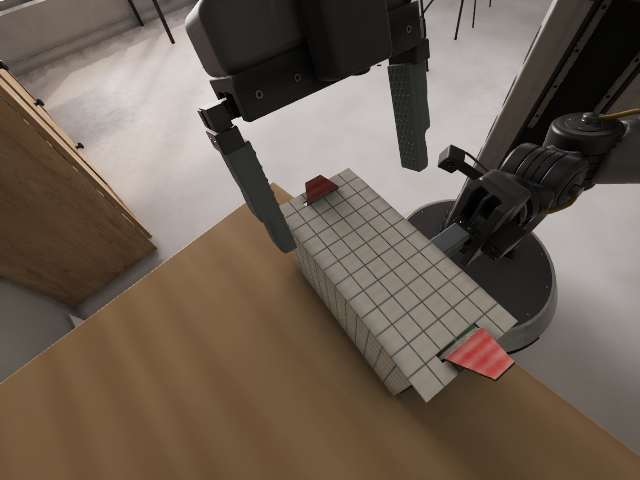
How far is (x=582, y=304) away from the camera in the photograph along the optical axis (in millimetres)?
1070

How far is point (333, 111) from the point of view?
5.905 feet

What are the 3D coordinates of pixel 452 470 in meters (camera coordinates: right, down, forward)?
(0.102, 0.178, 0.227)

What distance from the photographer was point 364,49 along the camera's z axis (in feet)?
0.42

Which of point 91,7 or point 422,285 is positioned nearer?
point 422,285

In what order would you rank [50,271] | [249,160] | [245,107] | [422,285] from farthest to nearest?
[50,271] → [422,285] → [249,160] → [245,107]

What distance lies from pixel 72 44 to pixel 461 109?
3126 millimetres

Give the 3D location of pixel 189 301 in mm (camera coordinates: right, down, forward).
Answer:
(-142, 67, 320)

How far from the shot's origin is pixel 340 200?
262 mm

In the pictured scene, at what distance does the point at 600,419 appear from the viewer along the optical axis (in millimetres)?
884

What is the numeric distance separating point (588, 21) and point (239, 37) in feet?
2.02

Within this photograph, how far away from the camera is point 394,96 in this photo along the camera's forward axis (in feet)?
0.67

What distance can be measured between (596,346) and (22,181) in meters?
1.88

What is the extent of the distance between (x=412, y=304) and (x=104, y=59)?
3232mm

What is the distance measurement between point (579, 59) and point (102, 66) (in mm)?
3040

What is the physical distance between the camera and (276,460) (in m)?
0.24

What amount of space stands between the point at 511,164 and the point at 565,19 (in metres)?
0.31

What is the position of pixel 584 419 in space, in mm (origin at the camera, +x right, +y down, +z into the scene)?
(214, 146, 238)

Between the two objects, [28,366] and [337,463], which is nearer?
[337,463]

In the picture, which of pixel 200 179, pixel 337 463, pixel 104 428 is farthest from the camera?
pixel 200 179

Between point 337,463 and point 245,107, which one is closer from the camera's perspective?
point 245,107

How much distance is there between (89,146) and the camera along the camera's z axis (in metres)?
1.79

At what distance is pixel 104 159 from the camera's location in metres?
1.71
